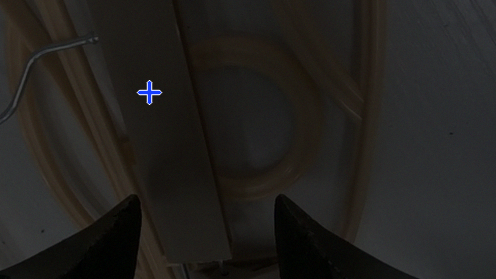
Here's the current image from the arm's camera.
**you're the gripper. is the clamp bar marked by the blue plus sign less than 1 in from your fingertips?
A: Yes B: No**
B: No

